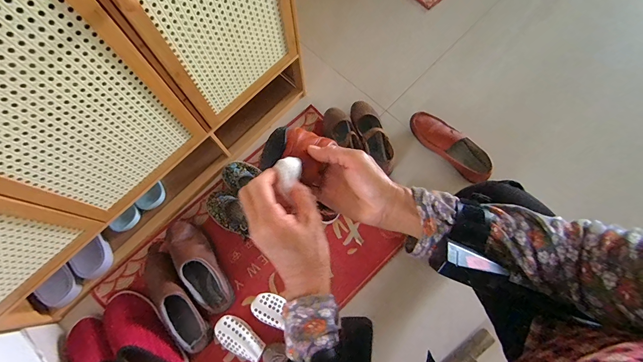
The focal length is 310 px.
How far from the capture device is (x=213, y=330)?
2.441 ft

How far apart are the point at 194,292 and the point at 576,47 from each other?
146.5 cm

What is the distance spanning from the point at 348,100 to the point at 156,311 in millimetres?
799

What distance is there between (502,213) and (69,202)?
0.675m

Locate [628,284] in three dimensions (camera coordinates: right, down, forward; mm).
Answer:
(245, 82, 249)

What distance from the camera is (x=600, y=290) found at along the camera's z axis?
269mm

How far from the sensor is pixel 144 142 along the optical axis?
1.956ft

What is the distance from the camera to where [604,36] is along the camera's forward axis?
114.9cm

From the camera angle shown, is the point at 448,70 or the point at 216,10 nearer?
the point at 216,10

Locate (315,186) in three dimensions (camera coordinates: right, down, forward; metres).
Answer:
(-0.007, 0.007, 0.378)

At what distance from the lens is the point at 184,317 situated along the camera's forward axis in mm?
730

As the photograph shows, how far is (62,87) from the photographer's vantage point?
1.372 ft

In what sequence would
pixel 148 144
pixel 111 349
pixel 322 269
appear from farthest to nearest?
pixel 111 349
pixel 148 144
pixel 322 269

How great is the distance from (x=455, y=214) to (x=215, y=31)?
49.4 cm

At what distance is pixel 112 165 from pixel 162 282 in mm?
309

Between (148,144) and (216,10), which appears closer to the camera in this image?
(216,10)

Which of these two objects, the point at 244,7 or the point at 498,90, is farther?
the point at 498,90

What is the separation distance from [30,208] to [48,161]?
91 mm

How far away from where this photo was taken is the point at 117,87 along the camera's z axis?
18.81 inches

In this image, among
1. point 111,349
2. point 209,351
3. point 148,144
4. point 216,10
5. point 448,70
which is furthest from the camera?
point 448,70

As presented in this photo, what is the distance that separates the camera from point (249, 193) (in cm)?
30.9

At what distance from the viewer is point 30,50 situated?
0.364 meters

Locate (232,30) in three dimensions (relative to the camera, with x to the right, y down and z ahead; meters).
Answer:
(-0.163, -0.278, 0.574)
